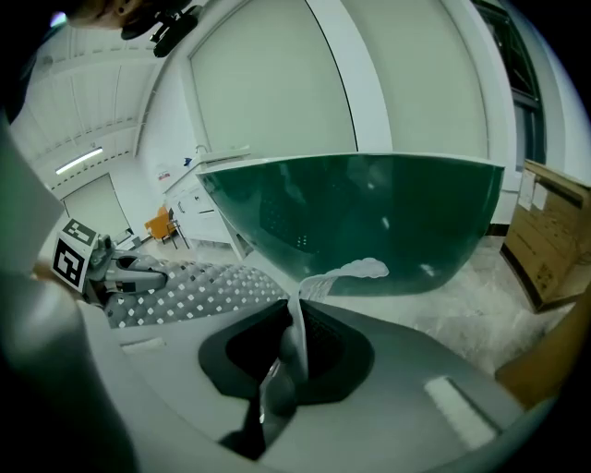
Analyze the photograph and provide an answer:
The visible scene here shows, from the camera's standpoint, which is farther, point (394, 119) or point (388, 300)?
point (394, 119)

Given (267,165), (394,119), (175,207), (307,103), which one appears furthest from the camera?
(175,207)

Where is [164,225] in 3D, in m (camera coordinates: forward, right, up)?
(1.854, -2.200, 0.131)

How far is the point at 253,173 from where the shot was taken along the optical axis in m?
0.293

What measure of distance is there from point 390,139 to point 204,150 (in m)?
1.619

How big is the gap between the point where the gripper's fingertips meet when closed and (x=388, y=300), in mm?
579

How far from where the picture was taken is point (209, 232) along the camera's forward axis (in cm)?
107.1

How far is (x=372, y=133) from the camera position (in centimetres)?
63.0

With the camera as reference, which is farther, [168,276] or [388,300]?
[388,300]

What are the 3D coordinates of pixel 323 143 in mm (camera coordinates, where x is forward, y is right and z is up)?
(895, 206, 648)

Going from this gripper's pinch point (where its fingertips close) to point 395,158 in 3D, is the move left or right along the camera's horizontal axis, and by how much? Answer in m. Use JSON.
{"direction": "right", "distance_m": 0.183}

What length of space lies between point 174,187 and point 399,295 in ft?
5.626

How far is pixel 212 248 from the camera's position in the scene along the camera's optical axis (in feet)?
4.446

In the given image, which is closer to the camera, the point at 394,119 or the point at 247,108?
the point at 394,119

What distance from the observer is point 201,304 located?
0.744ft

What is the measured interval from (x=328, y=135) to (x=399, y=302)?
3.494ft

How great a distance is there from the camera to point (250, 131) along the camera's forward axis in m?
1.062

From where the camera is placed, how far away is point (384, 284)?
1.416 feet

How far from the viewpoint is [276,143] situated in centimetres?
103.3

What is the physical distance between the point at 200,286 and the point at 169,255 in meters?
2.052

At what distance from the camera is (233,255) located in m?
1.134

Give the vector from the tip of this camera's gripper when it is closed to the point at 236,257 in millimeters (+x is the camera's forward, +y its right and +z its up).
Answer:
(986, -472, -142)

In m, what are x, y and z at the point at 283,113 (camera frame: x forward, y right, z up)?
(0.876, -0.085, 0.926)

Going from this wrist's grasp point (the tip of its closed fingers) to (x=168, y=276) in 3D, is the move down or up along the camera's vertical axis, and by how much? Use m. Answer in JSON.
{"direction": "down", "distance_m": 0.026}

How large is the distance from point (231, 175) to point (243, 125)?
117.3cm

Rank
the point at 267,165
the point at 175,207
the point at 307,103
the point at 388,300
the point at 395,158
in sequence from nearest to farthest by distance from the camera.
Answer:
the point at 395,158
the point at 267,165
the point at 388,300
the point at 307,103
the point at 175,207

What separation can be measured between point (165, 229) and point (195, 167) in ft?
6.662
